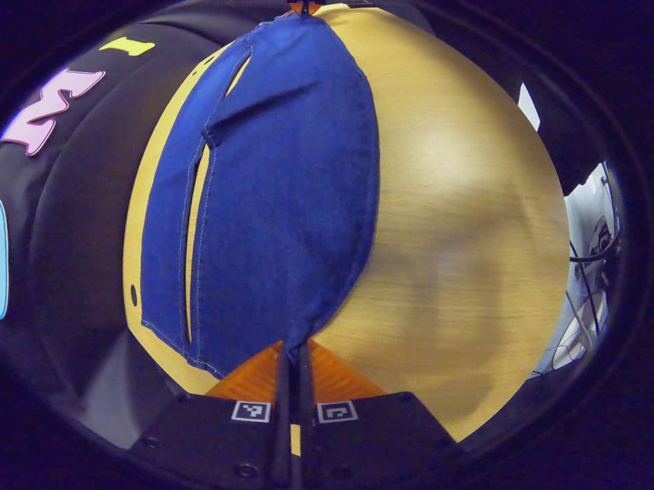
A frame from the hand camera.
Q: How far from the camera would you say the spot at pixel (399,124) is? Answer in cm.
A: 11.9 centimeters
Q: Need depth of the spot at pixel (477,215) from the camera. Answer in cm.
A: 9.9 centimeters
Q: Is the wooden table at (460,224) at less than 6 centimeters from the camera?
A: No
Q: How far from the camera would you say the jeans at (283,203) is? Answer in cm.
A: 14.9 centimeters
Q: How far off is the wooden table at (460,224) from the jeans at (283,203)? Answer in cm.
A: 11.6 centimeters
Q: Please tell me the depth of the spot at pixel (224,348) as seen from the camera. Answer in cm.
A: 16.5 centimeters
